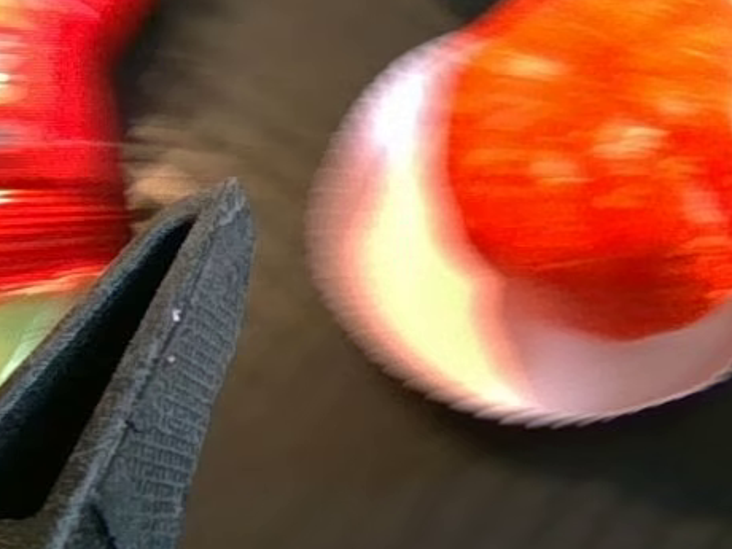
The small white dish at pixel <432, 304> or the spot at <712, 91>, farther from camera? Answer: The small white dish at pixel <432, 304>.
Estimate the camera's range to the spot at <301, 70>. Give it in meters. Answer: 0.264 meters.
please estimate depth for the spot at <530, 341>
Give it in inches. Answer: 8.5 inches.
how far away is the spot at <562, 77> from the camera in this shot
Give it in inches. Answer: 7.2 inches.
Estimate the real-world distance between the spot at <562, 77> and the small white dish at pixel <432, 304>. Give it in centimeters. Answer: 6.1 centimeters.
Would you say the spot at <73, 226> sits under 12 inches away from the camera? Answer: Yep.
